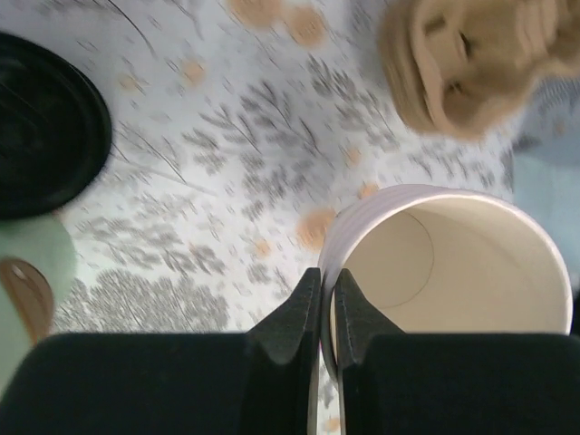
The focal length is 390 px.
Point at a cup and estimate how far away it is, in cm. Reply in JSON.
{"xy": [453, 260], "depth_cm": 19.7}
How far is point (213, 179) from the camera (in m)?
0.29
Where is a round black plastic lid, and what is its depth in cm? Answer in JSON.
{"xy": [31, 127], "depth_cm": 20.5}
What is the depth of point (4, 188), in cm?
20.0
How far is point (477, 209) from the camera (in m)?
0.16
